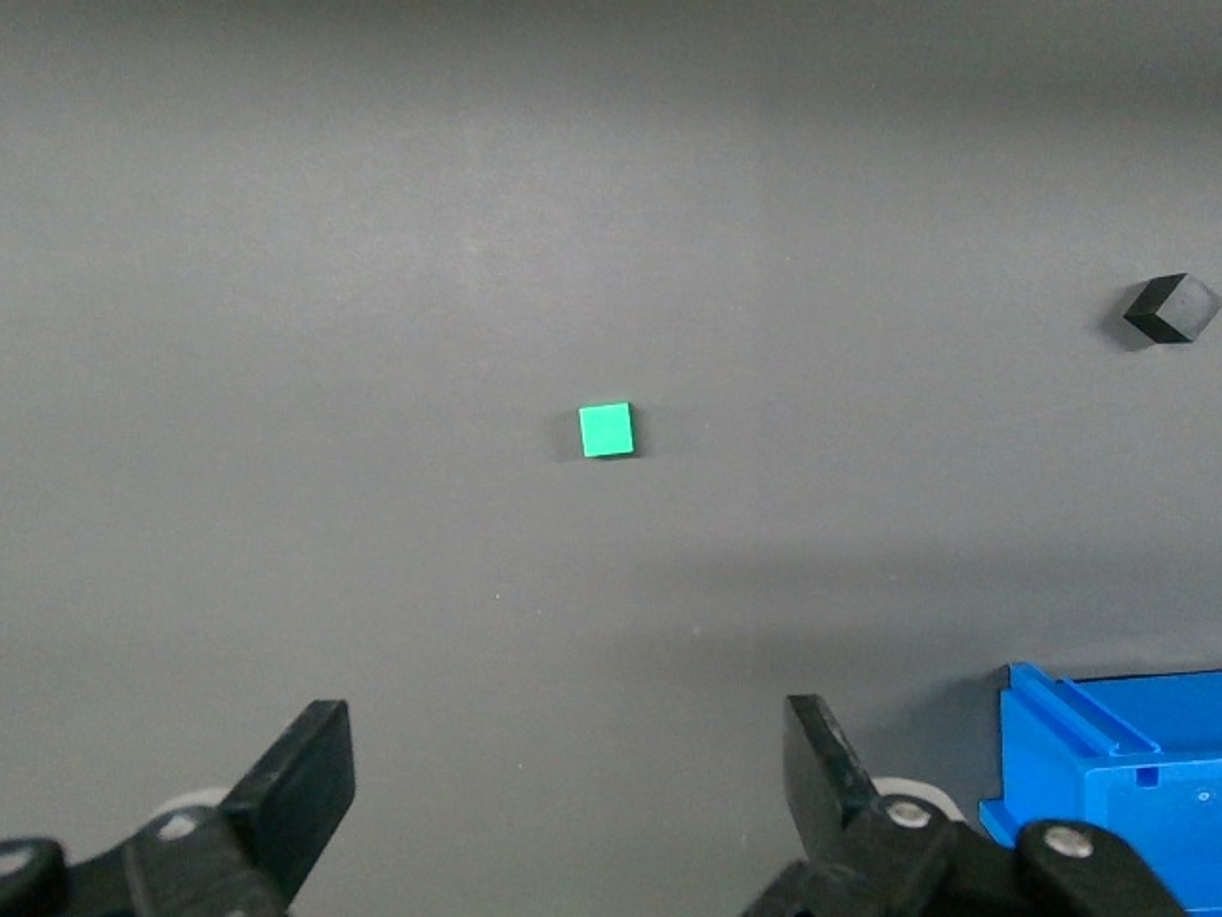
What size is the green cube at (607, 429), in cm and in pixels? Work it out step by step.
Actual size: about 3.8 cm
Edges: (580, 432), (631, 428)
Size in pixels = sqrt((631 - 580)^2 + (432 - 428)^2) = 51 px
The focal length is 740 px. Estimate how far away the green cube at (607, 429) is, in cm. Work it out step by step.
Distance from the camera = focal length * actual size / size in pixels = 740 * 3.8 / 51 = 55.1 cm
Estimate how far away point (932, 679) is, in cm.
58.5
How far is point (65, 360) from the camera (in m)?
0.571
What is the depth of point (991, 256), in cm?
54.1
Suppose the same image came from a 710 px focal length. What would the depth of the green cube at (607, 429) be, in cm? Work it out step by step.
Distance from the camera = focal length * actual size / size in pixels = 710 * 3.8 / 51 = 52.9 cm
